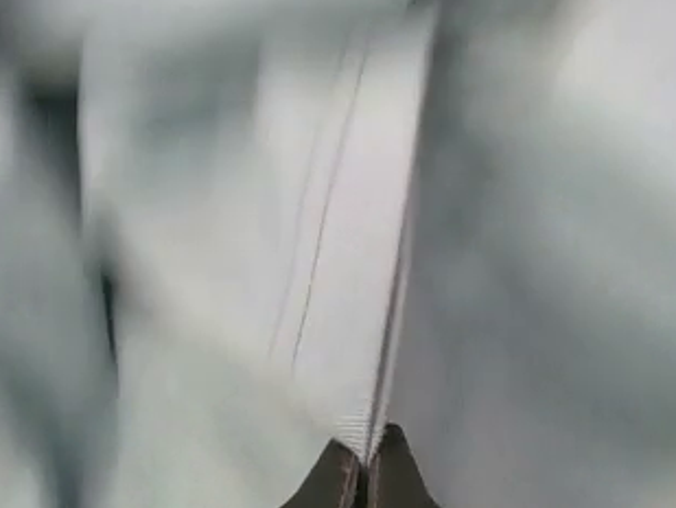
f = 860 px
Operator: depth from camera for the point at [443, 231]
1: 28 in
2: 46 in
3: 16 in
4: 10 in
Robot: 4
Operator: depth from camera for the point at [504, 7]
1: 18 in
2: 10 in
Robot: 2
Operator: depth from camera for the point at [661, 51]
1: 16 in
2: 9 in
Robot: 2
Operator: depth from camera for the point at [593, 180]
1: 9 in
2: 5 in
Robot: 1
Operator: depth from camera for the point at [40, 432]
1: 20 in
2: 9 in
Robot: 2
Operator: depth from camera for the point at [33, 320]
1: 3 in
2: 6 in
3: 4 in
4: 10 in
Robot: 4
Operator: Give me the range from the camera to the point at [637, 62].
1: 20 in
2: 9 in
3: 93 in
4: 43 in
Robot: 2
